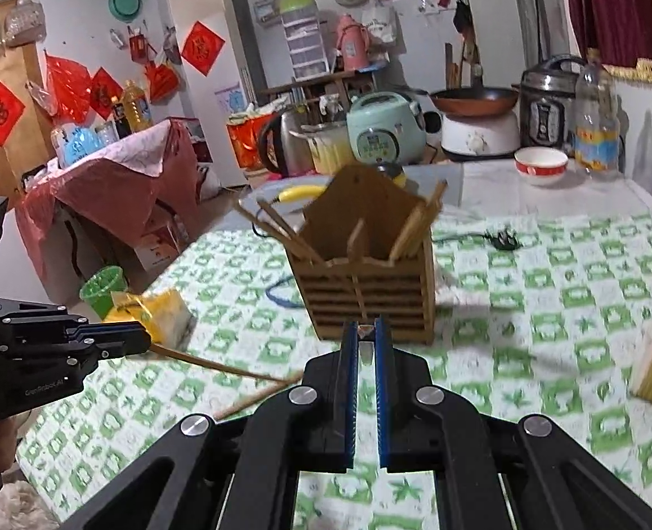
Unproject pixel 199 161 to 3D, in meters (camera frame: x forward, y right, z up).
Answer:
(2.843, -1.147, 0.892)

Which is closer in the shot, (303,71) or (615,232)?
(615,232)

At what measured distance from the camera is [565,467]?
48mm

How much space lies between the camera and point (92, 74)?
6.387 feet

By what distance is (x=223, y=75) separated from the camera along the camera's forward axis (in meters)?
2.200

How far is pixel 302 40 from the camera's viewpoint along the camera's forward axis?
186.5cm

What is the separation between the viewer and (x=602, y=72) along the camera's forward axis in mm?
467

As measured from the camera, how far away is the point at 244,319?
1.629 ft

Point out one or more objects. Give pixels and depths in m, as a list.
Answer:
- bowl (541, 164): 0.575 m

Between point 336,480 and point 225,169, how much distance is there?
2779 millimetres

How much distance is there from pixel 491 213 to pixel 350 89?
1.744m

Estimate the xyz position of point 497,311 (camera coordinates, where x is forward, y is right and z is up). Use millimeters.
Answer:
(378, 204, -58)

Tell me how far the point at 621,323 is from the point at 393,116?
73.4 cm

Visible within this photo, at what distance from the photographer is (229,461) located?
67 mm

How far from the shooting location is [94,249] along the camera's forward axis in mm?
2018

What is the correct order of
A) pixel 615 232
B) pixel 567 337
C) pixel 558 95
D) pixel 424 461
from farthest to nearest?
pixel 558 95 > pixel 615 232 > pixel 567 337 > pixel 424 461

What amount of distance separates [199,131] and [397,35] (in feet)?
6.056

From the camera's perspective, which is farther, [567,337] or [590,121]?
[590,121]
